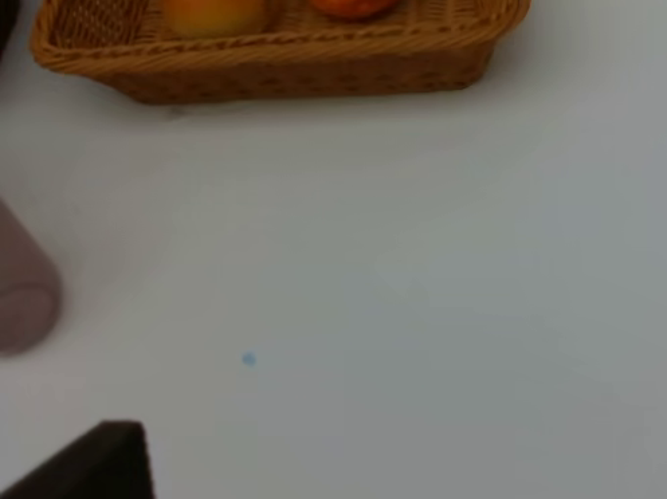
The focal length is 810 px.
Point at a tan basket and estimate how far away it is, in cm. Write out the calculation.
Pixel: (99, 28)
Edge pixels: (39, 12), (525, 12)
Size in the image = 525 − 39 = 486 px
Physical size ≈ 29.1 cm
Depth = focal length × physical size / size in the image = 810 × 29.1 / 486 = 48.5 cm
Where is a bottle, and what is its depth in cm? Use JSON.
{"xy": [31, 293], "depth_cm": 41.5}
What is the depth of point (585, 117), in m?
0.494
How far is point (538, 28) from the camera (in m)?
0.542
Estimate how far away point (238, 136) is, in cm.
50.9
